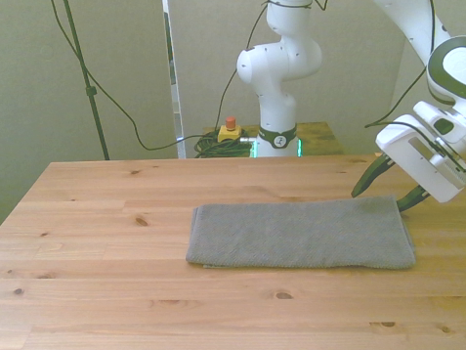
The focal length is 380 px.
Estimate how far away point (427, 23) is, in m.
0.74
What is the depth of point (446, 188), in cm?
70.4
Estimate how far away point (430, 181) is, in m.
0.70
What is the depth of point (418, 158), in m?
0.67
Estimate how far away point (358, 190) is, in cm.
71.8
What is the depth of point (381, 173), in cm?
69.5
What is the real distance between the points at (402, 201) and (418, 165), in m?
0.09
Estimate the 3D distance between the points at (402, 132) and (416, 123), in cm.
2.4
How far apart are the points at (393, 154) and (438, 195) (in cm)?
13.4
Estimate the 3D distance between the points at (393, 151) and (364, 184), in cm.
8.0
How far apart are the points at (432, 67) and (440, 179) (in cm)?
19.8
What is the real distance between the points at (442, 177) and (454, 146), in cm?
7.9
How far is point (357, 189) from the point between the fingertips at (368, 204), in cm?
5.1
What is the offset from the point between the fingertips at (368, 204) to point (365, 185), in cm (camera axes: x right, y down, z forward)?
-2.0, -3.8, -3.8
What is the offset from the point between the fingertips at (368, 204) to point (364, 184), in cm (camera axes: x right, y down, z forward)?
-2.2, -4.0, -3.9
